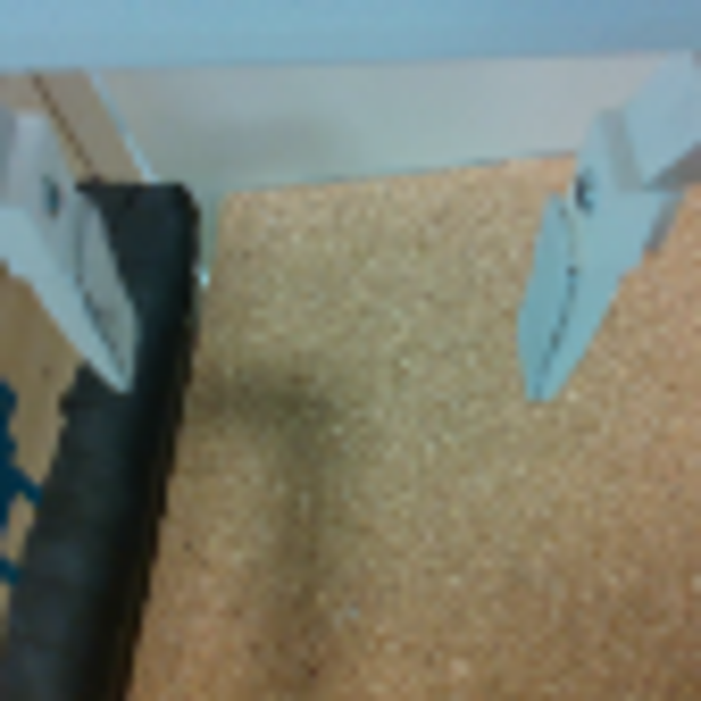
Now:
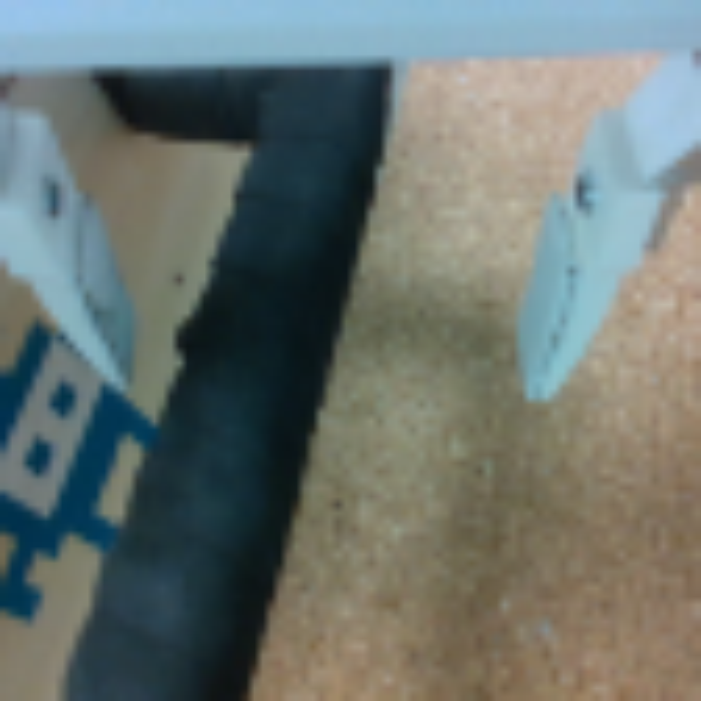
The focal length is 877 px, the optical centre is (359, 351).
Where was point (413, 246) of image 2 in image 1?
[238, 340]
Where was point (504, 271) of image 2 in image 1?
[309, 354]
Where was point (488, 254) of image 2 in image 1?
[296, 342]
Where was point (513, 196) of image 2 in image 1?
[312, 297]
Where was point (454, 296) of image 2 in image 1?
[272, 375]
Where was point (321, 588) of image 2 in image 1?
[180, 610]
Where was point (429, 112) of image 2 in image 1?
[244, 237]
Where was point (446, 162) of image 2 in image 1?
[260, 275]
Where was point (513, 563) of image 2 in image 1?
[326, 568]
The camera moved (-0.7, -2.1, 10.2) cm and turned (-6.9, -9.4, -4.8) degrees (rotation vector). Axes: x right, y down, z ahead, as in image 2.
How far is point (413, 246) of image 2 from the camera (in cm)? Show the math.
Match in image 1: (238, 340)
Lens distortion: small
Corrected for the turn = (238, 340) rotated by (6.9, 9.4, 4.8) degrees = (388, 230)
Shift in x = 388 − 413 = -25 px
Pixels from centre = 388 − 359 = 29 px
Depth = (focal length × move right − pixels from centre × move ahead) ÷ shift = (877 × (-0.7) − 29 × 10.2) ÷ (-25) = (-613.9 − 295.8) ÷ (-25) = -909.7 ÷ (-25) = 36.4 cm
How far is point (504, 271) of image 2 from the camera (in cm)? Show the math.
Match in image 1: (309, 354)
Lens distortion: small
Corrected for the turn = (309, 354) rotated by (6.9, 9.4, 4.8) degrees = (458, 249)
Shift in x = 458 − 504 = -46 px
Pixels from centre = 458 − 359 = 99 px
Depth = (focal length × move right − pixels from centre × move ahead) ÷ shift = (877 × (-0.7) − 99 × 10.2) ÷ (-46) = (-613.9 − 1009.8) ÷ (-46) = -1623.7 ÷ (-46) = 35.3 cm
